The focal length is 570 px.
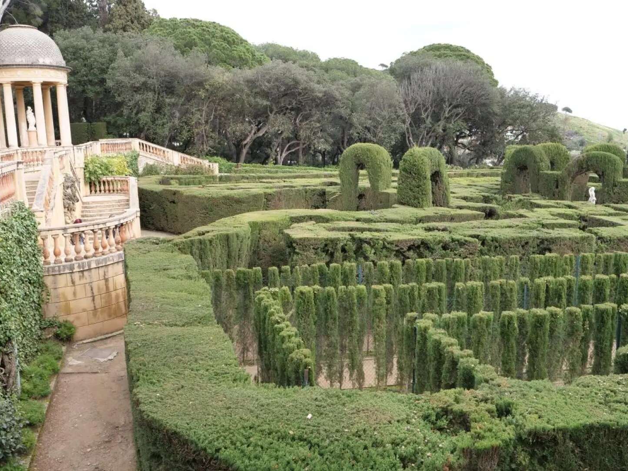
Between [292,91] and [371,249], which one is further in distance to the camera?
[292,91]

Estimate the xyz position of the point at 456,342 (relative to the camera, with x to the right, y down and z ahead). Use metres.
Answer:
(1.69, 1.27, 6.76)

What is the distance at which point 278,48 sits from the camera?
66.5 m

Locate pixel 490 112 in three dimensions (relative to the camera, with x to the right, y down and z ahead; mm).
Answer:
(15371, -10737, 49712)

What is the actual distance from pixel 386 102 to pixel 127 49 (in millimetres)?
20814

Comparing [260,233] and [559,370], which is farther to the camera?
[260,233]

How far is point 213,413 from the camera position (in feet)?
15.3

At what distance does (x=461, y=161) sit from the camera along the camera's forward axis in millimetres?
57063

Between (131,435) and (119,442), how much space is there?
19 cm

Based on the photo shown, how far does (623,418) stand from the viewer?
188 inches

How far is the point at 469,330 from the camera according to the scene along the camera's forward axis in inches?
317

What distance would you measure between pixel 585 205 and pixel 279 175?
55.0 ft

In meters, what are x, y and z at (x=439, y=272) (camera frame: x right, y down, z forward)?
(2.40, 0.70, 10.94)

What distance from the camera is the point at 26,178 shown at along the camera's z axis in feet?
60.8

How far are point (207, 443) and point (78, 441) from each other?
4210 millimetres

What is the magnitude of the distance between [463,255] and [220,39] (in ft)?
151

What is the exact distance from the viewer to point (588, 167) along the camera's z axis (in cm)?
1949

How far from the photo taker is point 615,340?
30.3 ft

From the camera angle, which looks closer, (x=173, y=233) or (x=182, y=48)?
(x=173, y=233)

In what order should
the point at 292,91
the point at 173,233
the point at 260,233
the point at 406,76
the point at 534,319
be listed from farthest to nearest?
the point at 406,76 → the point at 292,91 → the point at 173,233 → the point at 260,233 → the point at 534,319

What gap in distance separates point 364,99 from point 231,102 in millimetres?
11630

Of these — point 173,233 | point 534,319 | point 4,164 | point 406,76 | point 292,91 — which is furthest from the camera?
point 406,76

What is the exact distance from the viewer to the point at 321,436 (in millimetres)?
4351
